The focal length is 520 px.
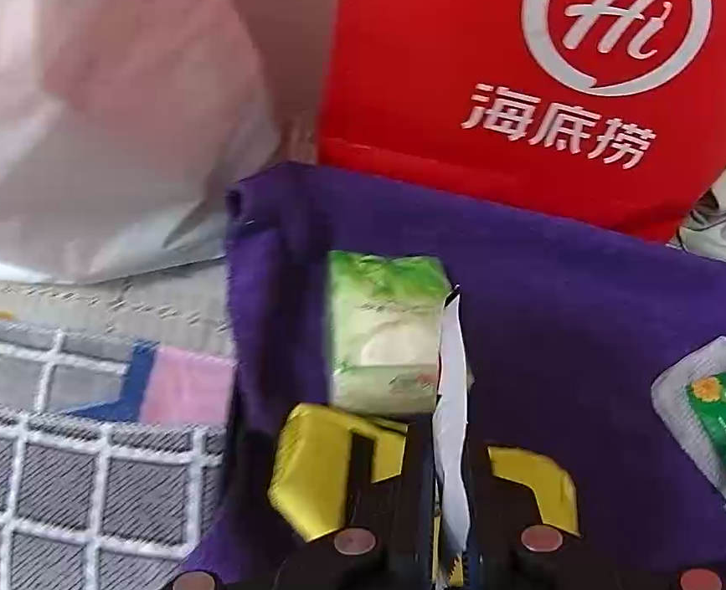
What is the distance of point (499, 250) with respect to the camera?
0.871 ft

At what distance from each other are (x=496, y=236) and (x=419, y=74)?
96 millimetres

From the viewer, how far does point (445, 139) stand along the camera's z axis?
0.24 meters

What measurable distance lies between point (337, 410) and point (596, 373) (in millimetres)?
142

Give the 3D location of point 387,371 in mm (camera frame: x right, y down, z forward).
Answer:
(9, 29, 192)

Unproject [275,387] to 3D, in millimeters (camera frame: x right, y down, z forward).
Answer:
(-34, 35, 196)

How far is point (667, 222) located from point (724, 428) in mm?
128

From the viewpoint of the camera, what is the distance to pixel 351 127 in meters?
0.24

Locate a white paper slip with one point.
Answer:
[455, 423]

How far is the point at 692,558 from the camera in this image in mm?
191

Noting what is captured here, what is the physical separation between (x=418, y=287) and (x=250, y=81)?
12.0 centimetres

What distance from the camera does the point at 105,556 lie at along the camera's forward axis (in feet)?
0.54

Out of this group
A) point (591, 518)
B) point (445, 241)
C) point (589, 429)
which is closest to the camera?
point (591, 518)

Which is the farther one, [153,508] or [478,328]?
[478,328]

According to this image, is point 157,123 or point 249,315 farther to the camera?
point 249,315

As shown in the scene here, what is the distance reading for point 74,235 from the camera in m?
0.19

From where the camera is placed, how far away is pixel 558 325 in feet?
0.85

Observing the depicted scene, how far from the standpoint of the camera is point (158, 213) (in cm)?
20.5
